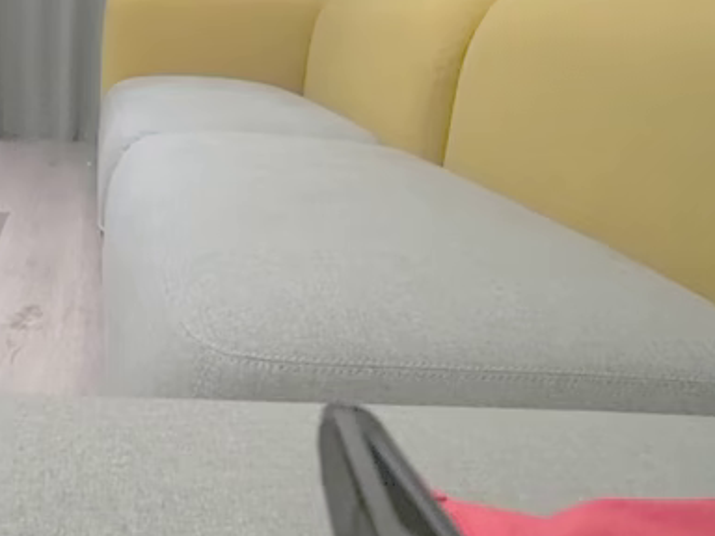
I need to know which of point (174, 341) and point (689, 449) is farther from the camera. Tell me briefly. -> Of the two, point (174, 341) and point (689, 449), the farther is point (174, 341).
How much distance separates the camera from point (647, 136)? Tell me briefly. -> Relative to the camera, point (647, 136) sits at a depth of 119.0cm.
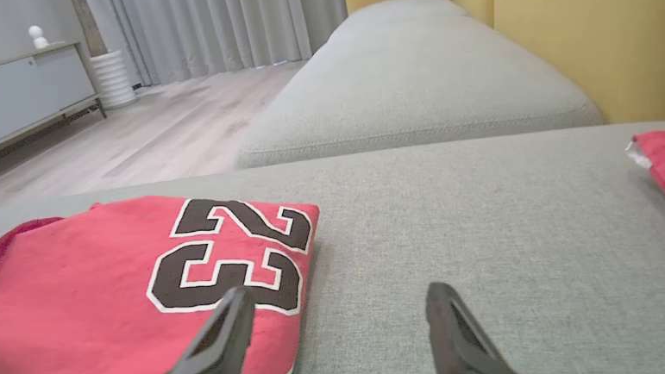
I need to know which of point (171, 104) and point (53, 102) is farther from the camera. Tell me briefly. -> Of the two, point (171, 104) and point (53, 102), the farther is point (171, 104).
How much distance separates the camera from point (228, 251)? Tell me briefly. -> Relative to the camera, point (228, 251) sits at a depth of 22.1cm.
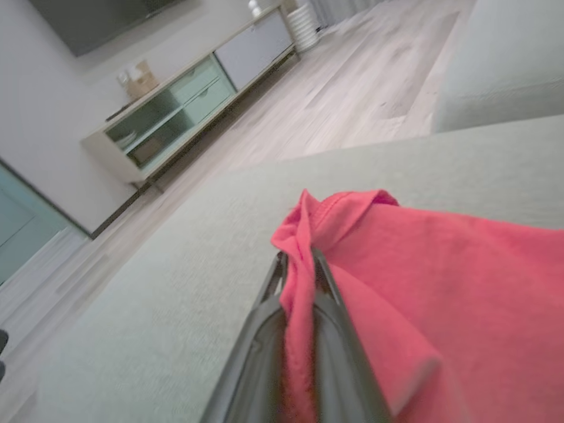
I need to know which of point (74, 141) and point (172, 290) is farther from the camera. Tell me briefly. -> Of the two, point (74, 141) and point (172, 290), the farther is point (74, 141).
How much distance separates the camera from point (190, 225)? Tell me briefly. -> Relative to the camera, point (190, 225) sits at a depth of 46.4cm.
